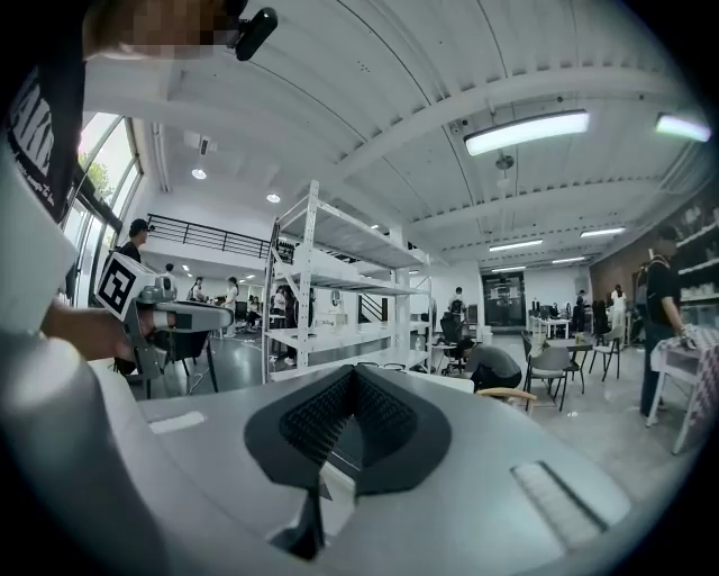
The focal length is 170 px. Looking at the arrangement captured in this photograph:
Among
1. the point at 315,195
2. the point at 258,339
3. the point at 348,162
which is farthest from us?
the point at 258,339

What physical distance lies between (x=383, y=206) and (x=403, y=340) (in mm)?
2128

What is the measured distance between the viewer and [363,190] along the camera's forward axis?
2.217 m

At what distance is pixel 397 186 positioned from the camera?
7.261 feet

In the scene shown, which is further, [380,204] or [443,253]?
[443,253]

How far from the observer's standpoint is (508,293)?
442.4cm

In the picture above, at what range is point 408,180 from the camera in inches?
82.14

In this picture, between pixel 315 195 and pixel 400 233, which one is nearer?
pixel 315 195

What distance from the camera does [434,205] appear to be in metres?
2.621

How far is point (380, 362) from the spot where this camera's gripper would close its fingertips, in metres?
1.853

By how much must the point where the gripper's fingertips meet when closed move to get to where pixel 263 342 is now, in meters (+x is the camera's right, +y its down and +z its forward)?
(-0.731, 0.400, 1.070)

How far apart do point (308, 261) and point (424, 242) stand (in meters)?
3.581

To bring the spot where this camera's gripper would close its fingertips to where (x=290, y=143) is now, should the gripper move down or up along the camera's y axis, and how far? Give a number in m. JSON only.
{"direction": "up", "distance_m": 1.552}

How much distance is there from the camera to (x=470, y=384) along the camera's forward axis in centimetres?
34.5

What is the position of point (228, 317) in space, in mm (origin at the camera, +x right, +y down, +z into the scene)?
(-180, 47, 199)

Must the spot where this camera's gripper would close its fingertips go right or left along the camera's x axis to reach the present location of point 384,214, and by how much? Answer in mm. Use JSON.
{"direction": "right", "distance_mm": 426}

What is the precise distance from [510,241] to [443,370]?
375.8cm

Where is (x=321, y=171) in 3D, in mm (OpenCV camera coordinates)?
(-428, -1314, 1742)

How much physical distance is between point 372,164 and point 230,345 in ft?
14.030

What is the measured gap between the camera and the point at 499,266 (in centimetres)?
449.3

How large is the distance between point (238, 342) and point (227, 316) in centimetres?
438.1

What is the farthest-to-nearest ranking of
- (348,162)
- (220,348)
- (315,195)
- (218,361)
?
1. (220,348)
2. (218,361)
3. (348,162)
4. (315,195)

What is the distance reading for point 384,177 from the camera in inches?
80.60

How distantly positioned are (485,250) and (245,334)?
7338mm

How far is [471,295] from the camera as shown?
4.744 meters

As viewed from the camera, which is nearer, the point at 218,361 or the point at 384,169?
the point at 384,169

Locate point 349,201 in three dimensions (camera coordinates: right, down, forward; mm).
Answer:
(-121, -1162, 2252)
